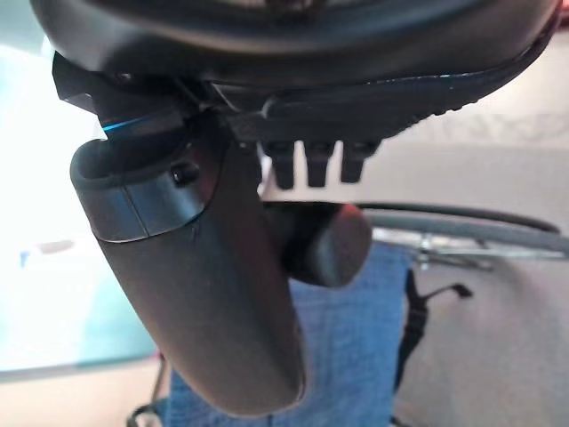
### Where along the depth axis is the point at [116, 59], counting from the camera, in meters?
approximately 0.045 m

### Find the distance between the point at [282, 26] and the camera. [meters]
approximately 0.041 m

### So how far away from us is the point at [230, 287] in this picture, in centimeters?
approximately 6.2 cm

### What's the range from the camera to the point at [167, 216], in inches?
approximately 2.1 in

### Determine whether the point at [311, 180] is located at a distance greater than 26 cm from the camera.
nope

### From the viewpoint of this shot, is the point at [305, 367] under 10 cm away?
yep

